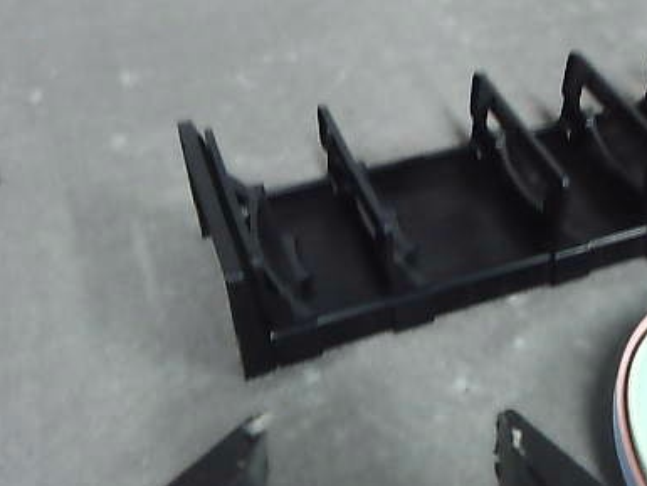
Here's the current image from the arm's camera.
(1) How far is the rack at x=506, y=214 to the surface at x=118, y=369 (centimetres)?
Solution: Around 23.7 cm.
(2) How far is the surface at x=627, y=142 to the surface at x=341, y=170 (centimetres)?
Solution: Around 18.9 cm.
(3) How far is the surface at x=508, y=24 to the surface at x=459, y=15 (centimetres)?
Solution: Around 4.0 cm.
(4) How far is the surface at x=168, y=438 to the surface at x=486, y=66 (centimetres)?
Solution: Around 36.1 cm.
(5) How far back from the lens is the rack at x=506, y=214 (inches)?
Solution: 17.9 in.
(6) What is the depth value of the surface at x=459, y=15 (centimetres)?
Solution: I'd estimate 62.0 cm.
